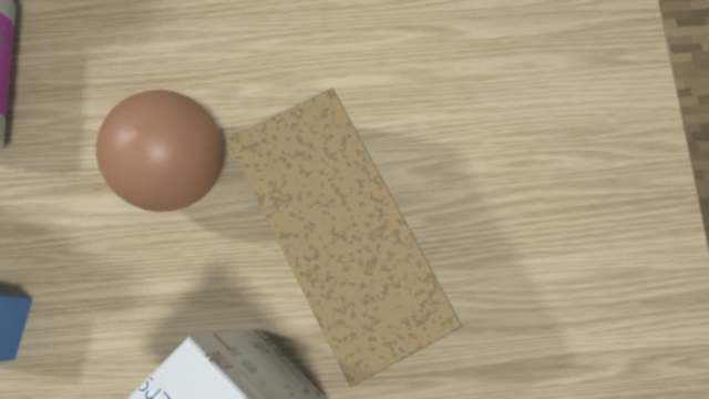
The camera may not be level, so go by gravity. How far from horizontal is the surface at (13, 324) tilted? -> roughly 90°
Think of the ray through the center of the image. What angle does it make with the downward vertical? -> roughly 11°
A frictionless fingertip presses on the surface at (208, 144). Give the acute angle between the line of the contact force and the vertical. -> roughly 63°
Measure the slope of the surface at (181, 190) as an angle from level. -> roughly 65°
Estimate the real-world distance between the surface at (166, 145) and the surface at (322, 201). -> roughly 0.08 m
